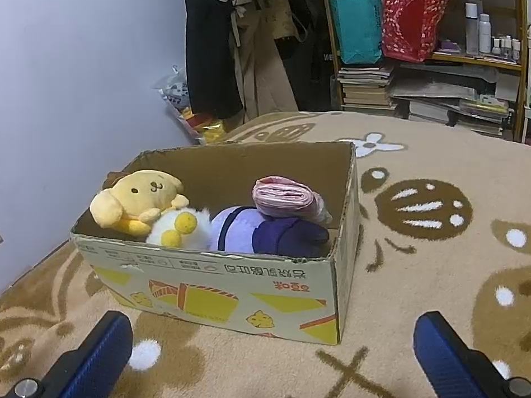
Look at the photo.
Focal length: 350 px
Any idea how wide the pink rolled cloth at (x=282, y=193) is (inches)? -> Just about 1.0 inches.
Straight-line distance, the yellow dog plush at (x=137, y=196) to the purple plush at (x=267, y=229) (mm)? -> Around 127 millimetres, point to point.
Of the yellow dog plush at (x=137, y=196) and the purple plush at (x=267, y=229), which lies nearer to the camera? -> That's the purple plush.
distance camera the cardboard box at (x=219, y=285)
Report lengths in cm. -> 25.3 centimetres, roughly.
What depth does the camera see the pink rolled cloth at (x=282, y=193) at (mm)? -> 246 millimetres.
